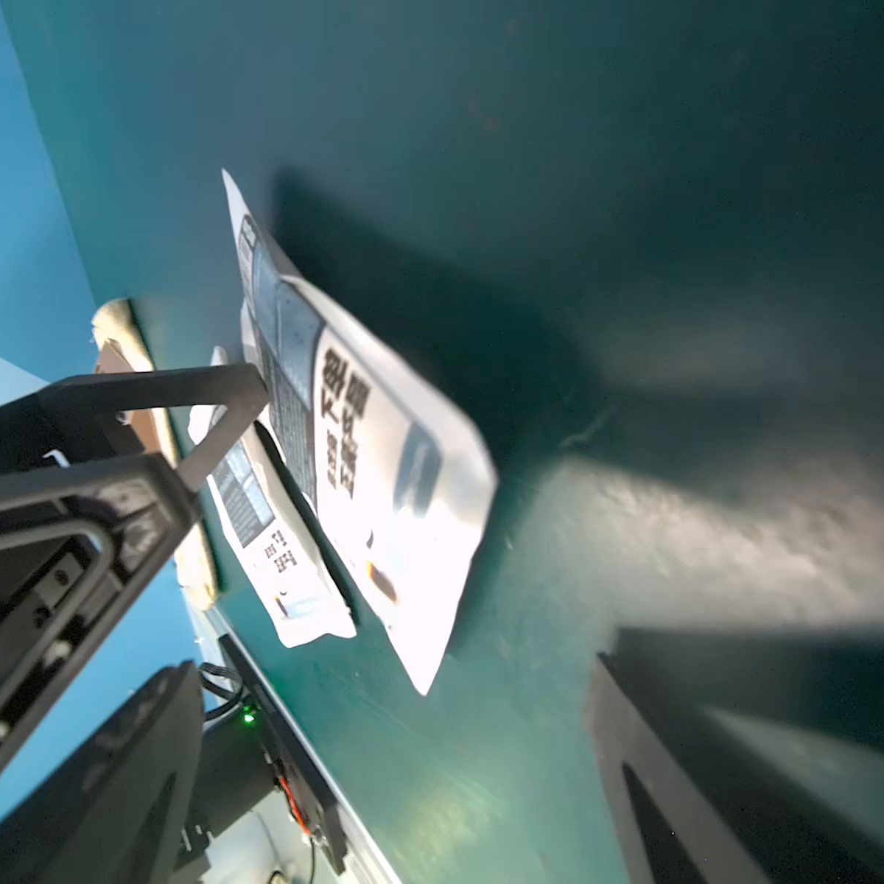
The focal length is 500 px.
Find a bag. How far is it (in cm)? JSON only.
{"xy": [369, 458], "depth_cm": 11.4}
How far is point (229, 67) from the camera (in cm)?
14.2
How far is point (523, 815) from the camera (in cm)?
13.2
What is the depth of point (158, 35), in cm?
17.5
